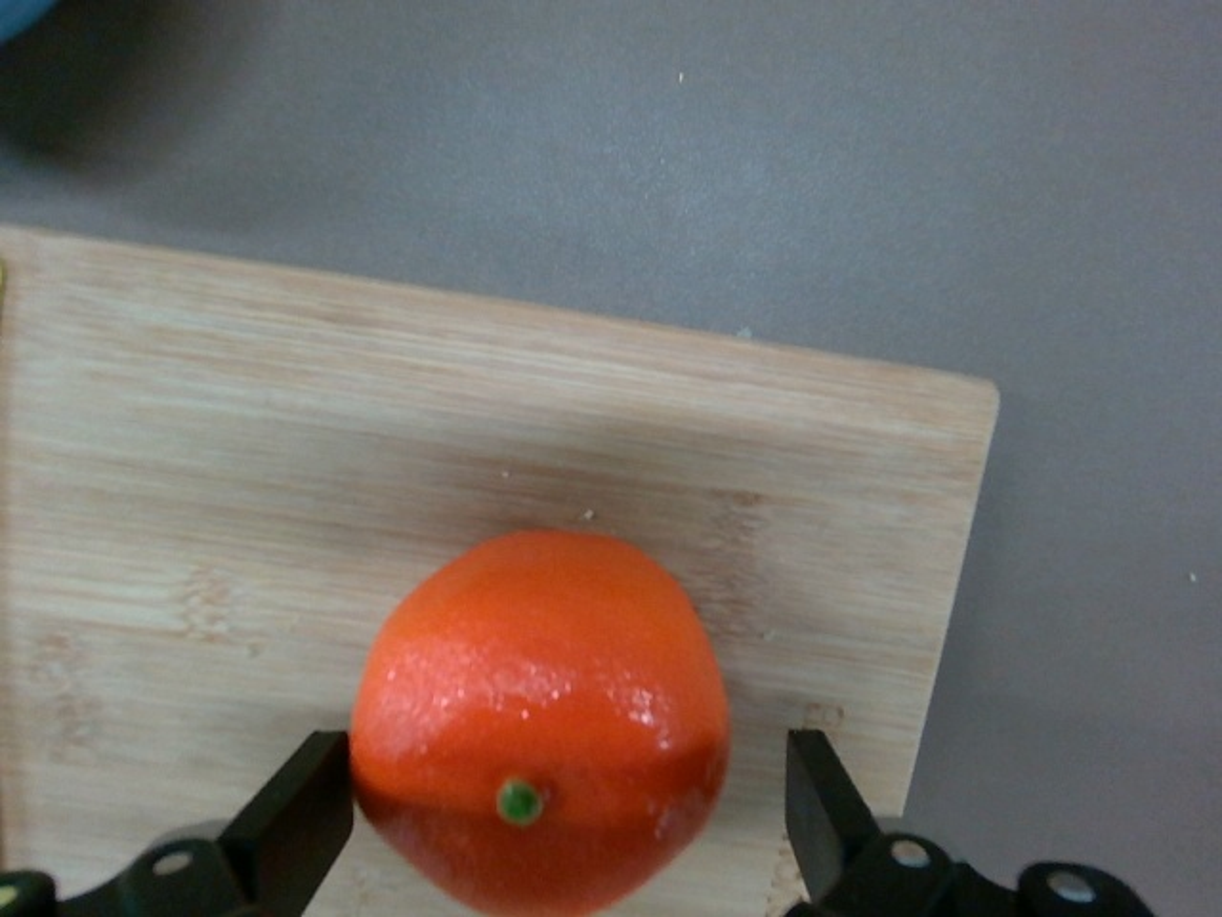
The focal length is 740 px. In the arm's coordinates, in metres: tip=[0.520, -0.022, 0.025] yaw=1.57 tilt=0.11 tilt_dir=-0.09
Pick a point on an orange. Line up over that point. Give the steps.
Orange: pixel (541, 717)
Going straight down, the gripper lands at: (570, 746)
Offset right in the picture: about -0.001 m
Offset up in the picture: about 0.029 m
Picture right, in the arm's axes = (cos(yaw), sin(yaw)) = (cos(1.57), sin(1.57)) = (0.001, 1.000)
Picture up, in the arm's axes = (-sin(yaw), cos(yaw)) = (-1.000, 0.001)
Move = offset right * picture right + offset up * picture up = -0.001 * (0.001, 1.000) + 0.029 * (-1.000, 0.001) = (-0.029, -0.001) m
New position = tip + move = (0.520, -0.022) + (-0.029, -0.001) = (0.491, -0.023) m
Distance to move = sqrt((-0.029)^2 + (-0.001)^2) = 0.029 m
Lined up before moving (within 0.02 m)? 0.029 >= 0.02, so no
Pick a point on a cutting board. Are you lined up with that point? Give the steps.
Cutting board: pixel (252, 447)
Going straight down, the gripper lands at: (570, 746)
Offset right in the picture: about -0.073 m
Offset up in the picture: about 0.066 m
Picture right, in the arm's axes = (cos(yaw), sin(yaw)) = (cos(1.57), sin(1.57)) = (0.001, 1.000)
Picture up, in the arm's axes = (-sin(yaw), cos(yaw)) = (-1.000, 0.001)
Move = offset right * picture right + offset up * picture up = -0.073 * (0.001, 1.000) + 0.066 * (-1.000, 0.001) = (-0.066, -0.073) m
New position = tip + move = (0.520, -0.022) + (-0.066, -0.073) = (0.454, -0.095) m
Distance to move = sqrt((-0.066)^2 + (-0.073)^2) = 0.098 m
Lined up (within 0.02 m)? 0.098 >= 0.02, so no
